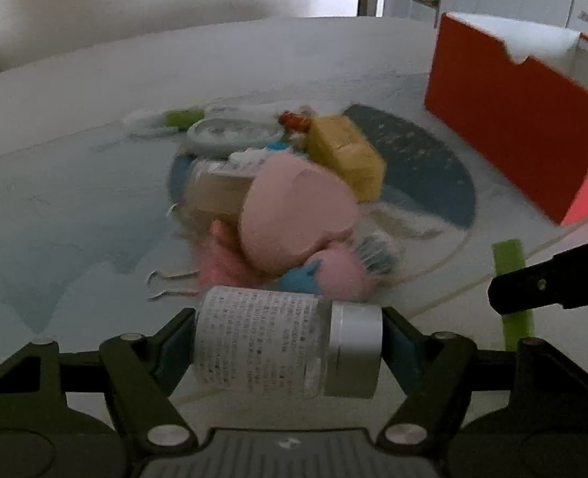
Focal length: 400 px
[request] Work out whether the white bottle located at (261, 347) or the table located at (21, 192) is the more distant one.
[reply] table
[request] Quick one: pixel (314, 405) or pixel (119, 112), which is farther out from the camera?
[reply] pixel (119, 112)
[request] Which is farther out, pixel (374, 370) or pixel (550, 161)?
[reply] pixel (550, 161)
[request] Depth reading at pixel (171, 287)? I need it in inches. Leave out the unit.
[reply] 8.3
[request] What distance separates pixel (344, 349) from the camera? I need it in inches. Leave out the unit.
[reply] 4.4
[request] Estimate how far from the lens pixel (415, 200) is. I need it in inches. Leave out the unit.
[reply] 10.8
